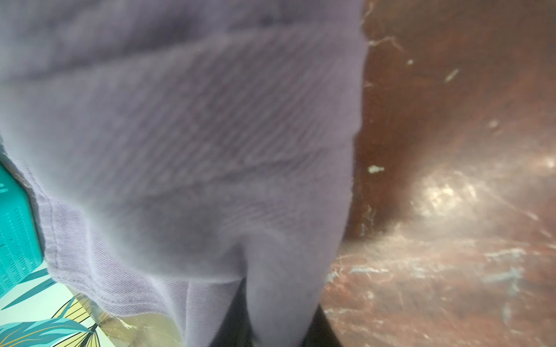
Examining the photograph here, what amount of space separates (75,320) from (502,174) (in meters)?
0.82

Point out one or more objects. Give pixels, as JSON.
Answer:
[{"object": "teal mesh basket", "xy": [15, 228]}, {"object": "purple fabric", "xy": [210, 135]}]

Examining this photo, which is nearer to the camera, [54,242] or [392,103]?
[392,103]

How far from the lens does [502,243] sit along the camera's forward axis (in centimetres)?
7.5

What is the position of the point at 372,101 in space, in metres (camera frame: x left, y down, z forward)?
(-0.039, -0.026, 0.077)

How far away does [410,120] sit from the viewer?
0.242 feet

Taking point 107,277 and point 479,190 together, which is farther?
point 107,277

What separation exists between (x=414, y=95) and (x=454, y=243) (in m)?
0.06

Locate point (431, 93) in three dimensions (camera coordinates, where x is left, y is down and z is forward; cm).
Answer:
(-5.6, -2.6, 6.9)

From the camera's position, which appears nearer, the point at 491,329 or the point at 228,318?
the point at 228,318

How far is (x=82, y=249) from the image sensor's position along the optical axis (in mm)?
203

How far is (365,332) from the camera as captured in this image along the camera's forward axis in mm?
121

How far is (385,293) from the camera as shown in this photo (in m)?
0.10

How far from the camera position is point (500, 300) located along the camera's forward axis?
0.271 ft

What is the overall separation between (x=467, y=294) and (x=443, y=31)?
0.10 m

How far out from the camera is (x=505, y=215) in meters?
0.07

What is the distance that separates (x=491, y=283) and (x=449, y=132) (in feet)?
0.21

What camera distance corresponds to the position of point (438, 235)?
0.275ft
